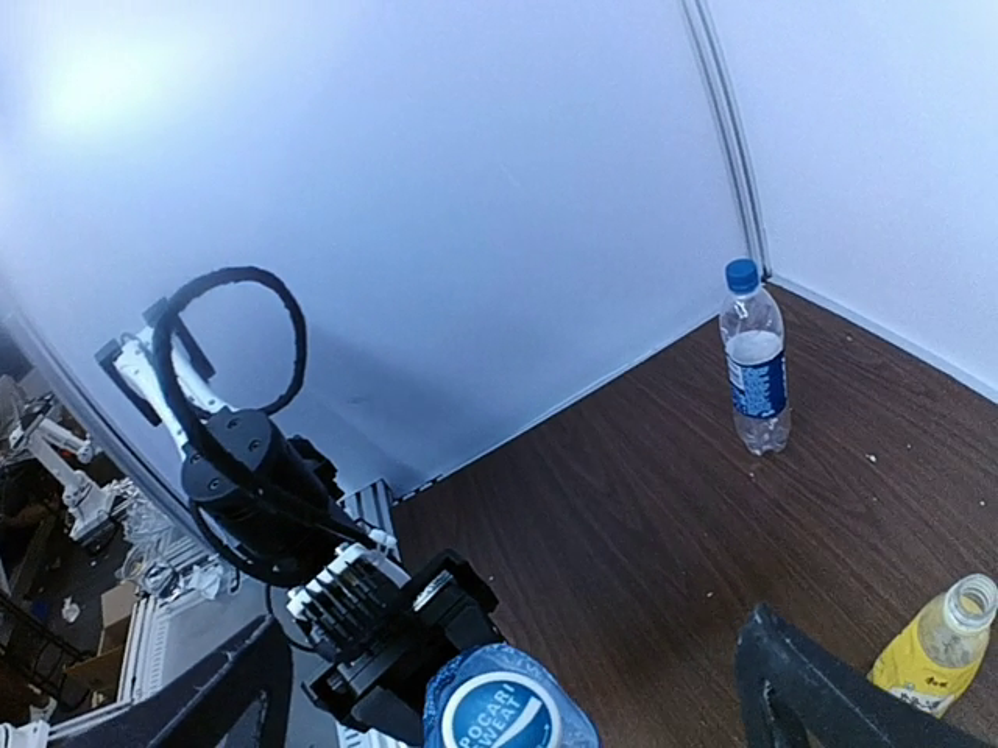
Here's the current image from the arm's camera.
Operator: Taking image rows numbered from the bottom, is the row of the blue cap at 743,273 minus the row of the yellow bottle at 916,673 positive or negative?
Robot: Positive.
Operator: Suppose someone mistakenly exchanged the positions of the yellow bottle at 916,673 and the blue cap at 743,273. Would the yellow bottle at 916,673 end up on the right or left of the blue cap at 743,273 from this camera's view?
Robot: Left.
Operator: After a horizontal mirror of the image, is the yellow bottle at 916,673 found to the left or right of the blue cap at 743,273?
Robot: Left.
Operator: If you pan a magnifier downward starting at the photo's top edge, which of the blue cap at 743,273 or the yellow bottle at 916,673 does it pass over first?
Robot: The blue cap.
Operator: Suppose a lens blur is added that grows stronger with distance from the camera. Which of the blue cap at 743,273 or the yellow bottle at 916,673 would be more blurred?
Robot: The blue cap.
